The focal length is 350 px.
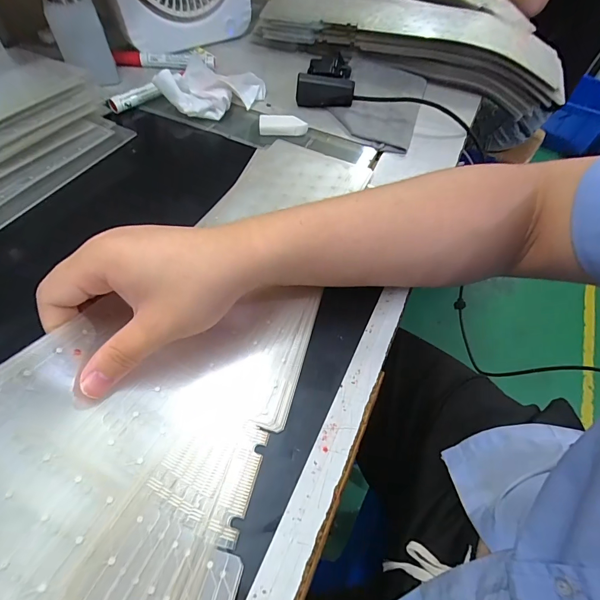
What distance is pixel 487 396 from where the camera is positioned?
0.458 meters

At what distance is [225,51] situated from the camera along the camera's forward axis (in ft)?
1.707

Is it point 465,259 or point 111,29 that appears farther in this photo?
point 111,29

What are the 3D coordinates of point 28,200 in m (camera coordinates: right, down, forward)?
(-0.249, -0.091, 0.317)

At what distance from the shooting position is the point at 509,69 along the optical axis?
0.452m

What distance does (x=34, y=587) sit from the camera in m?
0.144

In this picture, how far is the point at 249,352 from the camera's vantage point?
0.787 ft

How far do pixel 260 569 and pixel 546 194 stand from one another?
1.000ft

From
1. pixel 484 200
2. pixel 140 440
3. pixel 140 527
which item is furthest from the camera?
pixel 484 200

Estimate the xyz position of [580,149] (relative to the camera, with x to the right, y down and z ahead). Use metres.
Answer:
(1.690, -0.905, 2.080)

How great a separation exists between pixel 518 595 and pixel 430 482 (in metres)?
0.175

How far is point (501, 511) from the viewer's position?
32.0 centimetres

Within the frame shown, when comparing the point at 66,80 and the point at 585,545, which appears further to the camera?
the point at 66,80

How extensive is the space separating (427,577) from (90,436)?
336 millimetres

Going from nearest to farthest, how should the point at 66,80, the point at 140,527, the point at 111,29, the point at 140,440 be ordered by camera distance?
the point at 140,527
the point at 140,440
the point at 66,80
the point at 111,29

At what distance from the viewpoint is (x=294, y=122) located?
1.298 feet

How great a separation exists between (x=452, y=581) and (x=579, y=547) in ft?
0.443

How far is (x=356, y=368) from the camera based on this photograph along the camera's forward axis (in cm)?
24.3

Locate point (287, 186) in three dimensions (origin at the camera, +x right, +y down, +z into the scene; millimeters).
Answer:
(-13, -112, 341)

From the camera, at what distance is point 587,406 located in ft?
3.750

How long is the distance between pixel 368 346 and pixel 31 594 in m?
0.214

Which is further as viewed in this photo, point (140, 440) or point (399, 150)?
point (399, 150)

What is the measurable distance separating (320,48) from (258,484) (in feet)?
1.839
